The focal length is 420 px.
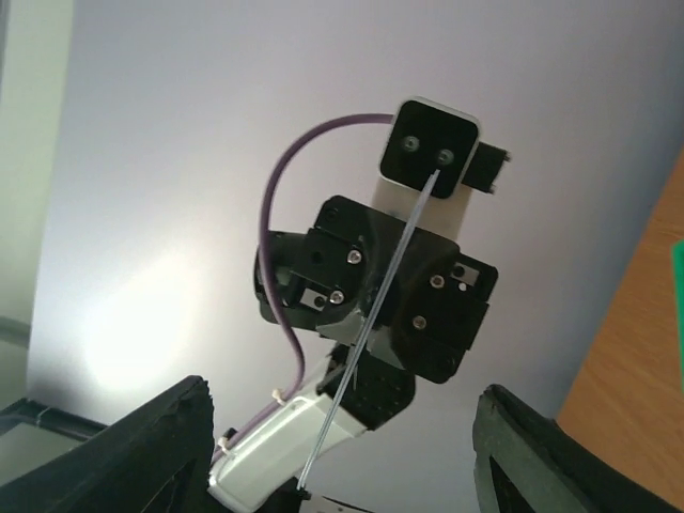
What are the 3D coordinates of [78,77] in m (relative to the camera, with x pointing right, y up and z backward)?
(-0.438, 0.295, -0.689)

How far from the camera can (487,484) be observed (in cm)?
8.4

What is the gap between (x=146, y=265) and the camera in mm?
736

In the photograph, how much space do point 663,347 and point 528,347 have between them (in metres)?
0.23

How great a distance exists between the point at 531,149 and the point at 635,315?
27.1cm

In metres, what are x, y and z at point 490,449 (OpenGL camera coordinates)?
(0.029, -0.038, -0.082)

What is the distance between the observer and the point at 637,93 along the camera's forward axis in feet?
1.94

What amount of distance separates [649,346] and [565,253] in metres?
0.20

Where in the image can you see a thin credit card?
[371, 320]

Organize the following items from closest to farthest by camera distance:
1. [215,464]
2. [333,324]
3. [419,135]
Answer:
[333,324], [419,135], [215,464]

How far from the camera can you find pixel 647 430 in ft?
1.47

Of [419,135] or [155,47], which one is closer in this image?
[419,135]

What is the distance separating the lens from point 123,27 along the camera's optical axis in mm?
662

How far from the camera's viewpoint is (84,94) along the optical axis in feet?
2.27

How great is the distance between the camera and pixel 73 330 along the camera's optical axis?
786mm

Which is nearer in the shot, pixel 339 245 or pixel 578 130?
pixel 339 245

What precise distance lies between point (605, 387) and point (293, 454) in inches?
16.48

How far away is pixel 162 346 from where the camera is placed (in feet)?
2.51
